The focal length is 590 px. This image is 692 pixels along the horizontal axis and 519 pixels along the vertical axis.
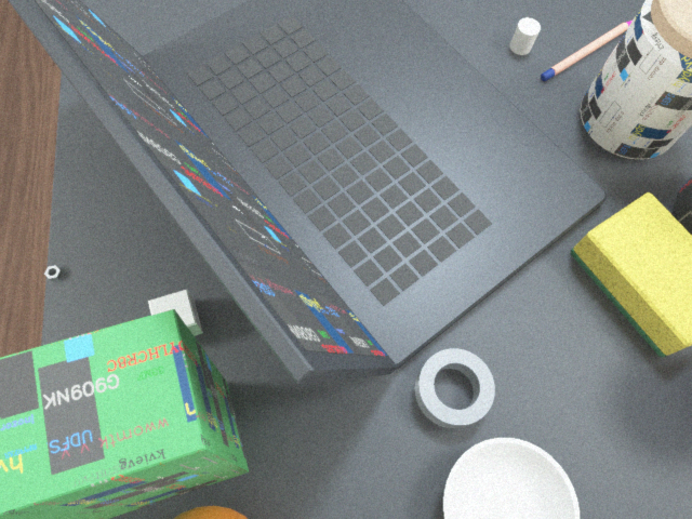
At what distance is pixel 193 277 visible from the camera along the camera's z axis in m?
0.444

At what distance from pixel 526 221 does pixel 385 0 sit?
9.82 inches

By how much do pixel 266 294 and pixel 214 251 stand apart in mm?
27

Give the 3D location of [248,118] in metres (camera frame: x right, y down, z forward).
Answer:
(-0.081, -0.117, 0.487)

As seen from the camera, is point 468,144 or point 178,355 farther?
point 468,144

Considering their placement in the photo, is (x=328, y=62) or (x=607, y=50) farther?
(x=607, y=50)

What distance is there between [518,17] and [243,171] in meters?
0.308

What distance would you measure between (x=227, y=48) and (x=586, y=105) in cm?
31.4

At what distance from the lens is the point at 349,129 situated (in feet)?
1.598

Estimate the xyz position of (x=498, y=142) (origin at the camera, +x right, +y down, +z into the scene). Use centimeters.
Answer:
(12.8, -9.8, 49.0)

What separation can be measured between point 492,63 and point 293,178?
222mm

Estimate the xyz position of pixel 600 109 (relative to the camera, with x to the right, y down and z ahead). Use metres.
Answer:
(0.208, -0.122, 0.480)

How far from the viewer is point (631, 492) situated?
398mm

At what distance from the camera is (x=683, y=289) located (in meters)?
0.419

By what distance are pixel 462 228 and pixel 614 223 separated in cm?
11.2

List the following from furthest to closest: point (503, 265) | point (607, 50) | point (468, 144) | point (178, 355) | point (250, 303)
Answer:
point (607, 50) → point (468, 144) → point (503, 265) → point (178, 355) → point (250, 303)

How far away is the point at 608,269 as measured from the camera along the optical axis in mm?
435

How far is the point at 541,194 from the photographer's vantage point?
1.550 ft

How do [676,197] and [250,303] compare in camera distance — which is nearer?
[250,303]

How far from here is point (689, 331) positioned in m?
0.407

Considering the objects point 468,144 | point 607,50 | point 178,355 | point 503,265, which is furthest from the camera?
point 607,50

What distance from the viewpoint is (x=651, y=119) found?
1.478 feet

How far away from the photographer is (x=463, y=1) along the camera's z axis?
566 millimetres
